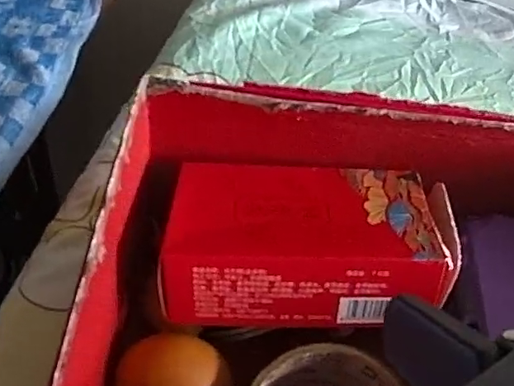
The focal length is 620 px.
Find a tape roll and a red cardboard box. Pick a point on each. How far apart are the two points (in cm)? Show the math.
Tape roll: pixel (344, 376), depth ~ 28.7 cm
Red cardboard box: pixel (261, 245), depth ~ 26.9 cm
Offset in the image plane ~ 8.4 cm
Depth offset = 28.7 - 26.9 = 1.8 cm
Total distance = sqrt(offset in the image plane**2 + depth offset**2) = sqrt(8.4**2 + 1.8**2) = 8.6 cm
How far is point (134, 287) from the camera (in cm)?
32.7
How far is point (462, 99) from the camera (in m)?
0.502
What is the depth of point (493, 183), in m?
0.314
